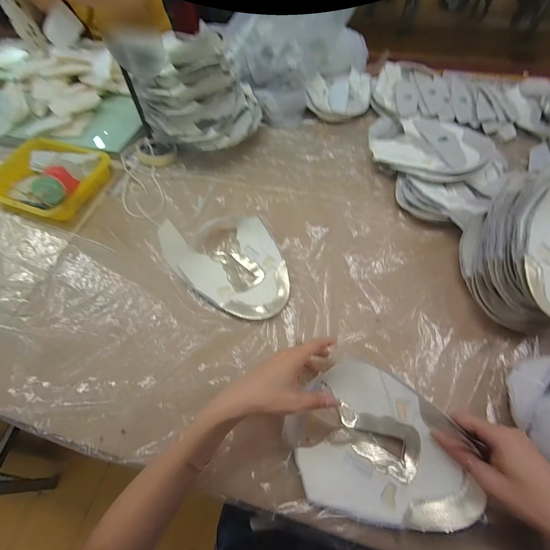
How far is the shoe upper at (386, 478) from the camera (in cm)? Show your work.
Edges: (304, 491), (483, 492)
True size ≈ 22.4 cm
Size in the image = √((483 − 304)² + (492 − 491)²) = 179 px
Focal length ≈ 260 px
Distance = focal length × true size / size in the image = 260 × 22.4 / 179 = 32.5 cm
